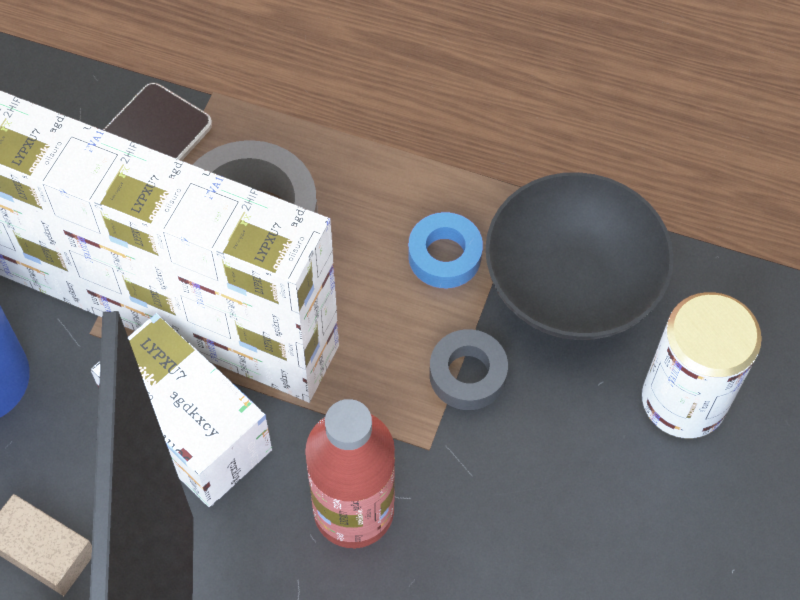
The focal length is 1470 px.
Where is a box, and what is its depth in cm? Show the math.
Position in the image: (42, 545)
Endpoints: (23, 570), (54, 520)
Size in the image = √((54 − 23)² + (570 − 520)²) = 59 px
Physical size ≈ 4.1 cm
Distance = focal length × physical size ÷ size in the image = 1470 × 4.1 ÷ 59 = 102.2 cm
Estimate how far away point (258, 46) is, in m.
2.220
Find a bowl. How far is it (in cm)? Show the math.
Position in the image: (579, 255)
Endpoints: (494, 284), (665, 226)
Size in the image = √((665 − 494)² + (284 − 226)²) = 181 px
Physical size ≈ 14.2 cm
Distance = focal length × physical size ÷ size in the image = 1470 × 14.2 ÷ 181 = 115.3 cm
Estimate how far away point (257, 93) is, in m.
2.180
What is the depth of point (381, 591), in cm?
106.3
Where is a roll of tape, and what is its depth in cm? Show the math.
Position in the image: (478, 350)
Endpoints: (468, 329), (468, 409)
Size in the image = 409 − 329 = 80 px
Physical size ≈ 6.3 cm
Distance = focal length × physical size ÷ size in the image = 1470 × 6.3 ÷ 80 = 115.8 cm
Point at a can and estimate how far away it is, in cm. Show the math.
Position in the image: (700, 364)
Endpoints: (659, 344), (741, 385)
Size in the image = √((741 − 659)² + (385 − 344)²) = 92 px
Physical size ≈ 6.4 cm
Distance = focal length × physical size ÷ size in the image = 1470 × 6.4 ÷ 92 = 102.3 cm
